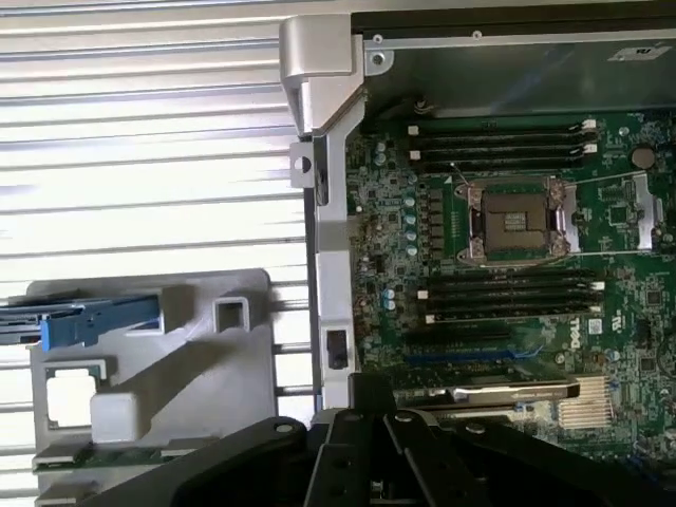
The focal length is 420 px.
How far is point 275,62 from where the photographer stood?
14.64 inches

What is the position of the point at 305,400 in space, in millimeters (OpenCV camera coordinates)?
(-29, 130, 378)

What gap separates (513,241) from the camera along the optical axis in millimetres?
357

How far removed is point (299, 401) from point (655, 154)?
383 millimetres

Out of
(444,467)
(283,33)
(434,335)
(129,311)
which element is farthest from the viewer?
(434,335)

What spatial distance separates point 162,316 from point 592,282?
14.13 inches

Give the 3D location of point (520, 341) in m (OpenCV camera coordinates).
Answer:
(0.160, 0.073, 0.361)

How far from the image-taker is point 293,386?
0.378 m

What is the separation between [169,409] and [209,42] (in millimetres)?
332

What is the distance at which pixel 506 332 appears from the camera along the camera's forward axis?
36.0 cm

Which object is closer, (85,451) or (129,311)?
(129,311)

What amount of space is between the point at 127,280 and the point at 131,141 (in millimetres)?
127

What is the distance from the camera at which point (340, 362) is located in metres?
0.209

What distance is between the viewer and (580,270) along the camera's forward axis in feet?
1.165

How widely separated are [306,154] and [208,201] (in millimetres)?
181

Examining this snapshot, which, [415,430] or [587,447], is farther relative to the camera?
[587,447]

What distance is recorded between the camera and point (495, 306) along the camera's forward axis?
0.352 m

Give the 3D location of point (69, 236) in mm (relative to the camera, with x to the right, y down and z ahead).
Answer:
(-245, -20, 376)

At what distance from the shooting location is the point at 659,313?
0.362 metres

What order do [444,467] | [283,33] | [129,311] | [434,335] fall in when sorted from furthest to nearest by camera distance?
1. [434,335]
2. [129,311]
3. [283,33]
4. [444,467]

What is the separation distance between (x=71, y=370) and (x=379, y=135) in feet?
1.100

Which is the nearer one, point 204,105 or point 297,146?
point 297,146

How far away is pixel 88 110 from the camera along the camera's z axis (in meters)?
0.375
